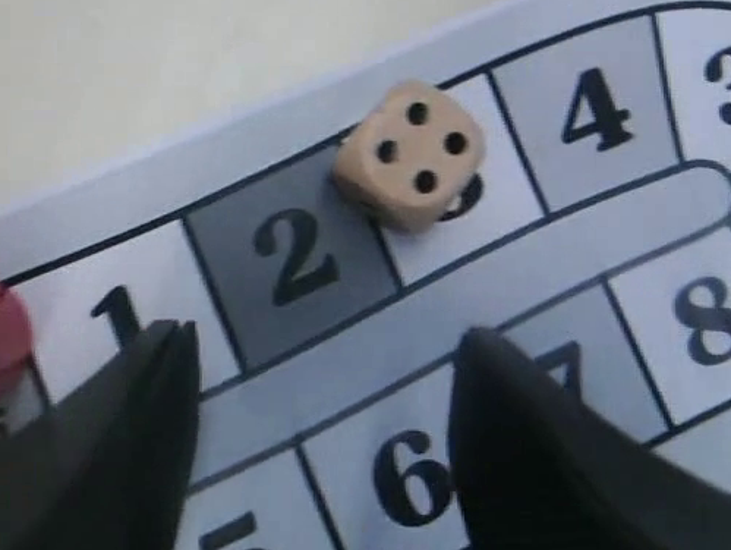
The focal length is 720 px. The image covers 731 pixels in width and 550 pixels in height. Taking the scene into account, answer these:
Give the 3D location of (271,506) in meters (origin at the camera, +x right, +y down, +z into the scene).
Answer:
(-0.024, 0.058, 0.187)

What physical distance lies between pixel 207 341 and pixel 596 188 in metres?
0.112

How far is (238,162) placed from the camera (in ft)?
0.616

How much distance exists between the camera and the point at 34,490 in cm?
6.7

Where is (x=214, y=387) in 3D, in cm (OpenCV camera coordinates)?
(-3.9, 2.9, 18.6)

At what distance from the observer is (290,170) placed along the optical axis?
0.622 ft

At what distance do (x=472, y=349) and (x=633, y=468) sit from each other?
3.5 cm

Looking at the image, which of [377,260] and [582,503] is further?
[377,260]

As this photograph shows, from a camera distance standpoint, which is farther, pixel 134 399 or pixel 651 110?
pixel 651 110

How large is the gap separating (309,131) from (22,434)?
0.126 m

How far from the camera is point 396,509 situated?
19.1 cm

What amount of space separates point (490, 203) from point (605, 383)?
5.7cm

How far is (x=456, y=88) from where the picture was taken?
19.5cm

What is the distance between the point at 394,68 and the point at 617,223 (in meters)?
0.074

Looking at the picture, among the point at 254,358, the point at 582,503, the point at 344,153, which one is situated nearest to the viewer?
the point at 582,503

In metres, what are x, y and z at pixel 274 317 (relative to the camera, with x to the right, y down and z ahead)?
(-0.024, 0.011, 0.188)

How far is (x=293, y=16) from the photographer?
190 millimetres

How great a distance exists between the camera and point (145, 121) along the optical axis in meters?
0.185

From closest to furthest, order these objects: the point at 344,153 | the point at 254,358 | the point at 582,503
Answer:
the point at 582,503, the point at 344,153, the point at 254,358

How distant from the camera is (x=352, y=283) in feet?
0.627

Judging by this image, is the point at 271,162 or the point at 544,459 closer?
the point at 544,459

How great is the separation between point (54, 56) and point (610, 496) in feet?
0.561

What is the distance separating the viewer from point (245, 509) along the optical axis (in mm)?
187
